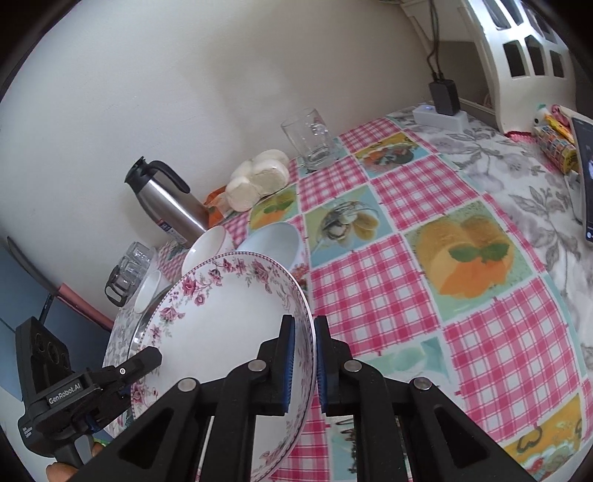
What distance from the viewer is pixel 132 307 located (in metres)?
0.617

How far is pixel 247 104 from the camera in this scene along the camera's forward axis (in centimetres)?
46.7

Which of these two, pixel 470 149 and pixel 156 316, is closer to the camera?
pixel 156 316

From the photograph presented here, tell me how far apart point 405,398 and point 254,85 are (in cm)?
62.5

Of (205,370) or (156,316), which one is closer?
(205,370)

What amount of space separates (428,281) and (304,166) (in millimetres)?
393

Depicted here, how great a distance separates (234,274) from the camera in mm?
185

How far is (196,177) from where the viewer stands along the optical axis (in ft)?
1.980

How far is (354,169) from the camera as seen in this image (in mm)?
374

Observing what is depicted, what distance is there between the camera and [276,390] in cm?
7.0

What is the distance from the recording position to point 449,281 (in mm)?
187

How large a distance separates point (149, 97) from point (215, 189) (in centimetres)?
36.7

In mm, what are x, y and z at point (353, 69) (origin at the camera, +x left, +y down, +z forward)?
(-130, -472, 401)

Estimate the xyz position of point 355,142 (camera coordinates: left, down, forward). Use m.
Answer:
(-0.118, -0.257, 0.438)

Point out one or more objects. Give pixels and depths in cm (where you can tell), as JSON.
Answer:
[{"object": "worktop", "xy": [407, 296], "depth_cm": 20.5}, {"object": "white power strip", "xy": [441, 116], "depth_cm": 30.1}, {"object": "clear glass mug", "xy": [311, 141]}]

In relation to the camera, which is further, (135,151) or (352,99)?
(135,151)

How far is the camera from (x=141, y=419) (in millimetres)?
44

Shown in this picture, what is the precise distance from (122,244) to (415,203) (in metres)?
1.050
